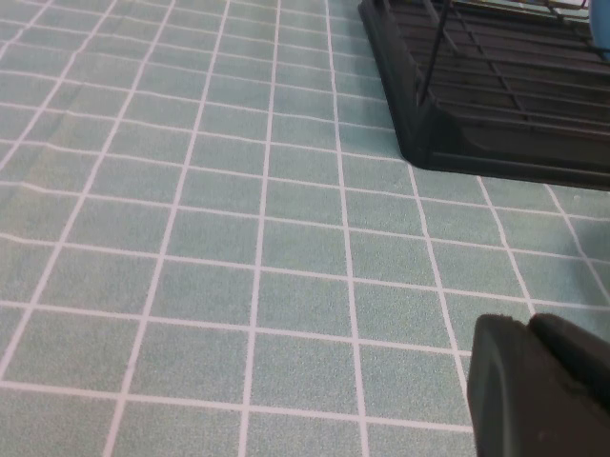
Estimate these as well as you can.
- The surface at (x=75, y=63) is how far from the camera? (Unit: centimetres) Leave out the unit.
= 52.5
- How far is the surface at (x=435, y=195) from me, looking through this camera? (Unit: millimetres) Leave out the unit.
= 415
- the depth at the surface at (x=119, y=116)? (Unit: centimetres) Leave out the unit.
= 45.7
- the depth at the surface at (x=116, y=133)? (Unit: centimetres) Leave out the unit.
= 43.7
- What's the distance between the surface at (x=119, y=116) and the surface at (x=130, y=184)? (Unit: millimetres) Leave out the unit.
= 94
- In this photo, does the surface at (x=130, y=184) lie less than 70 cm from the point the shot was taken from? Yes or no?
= yes
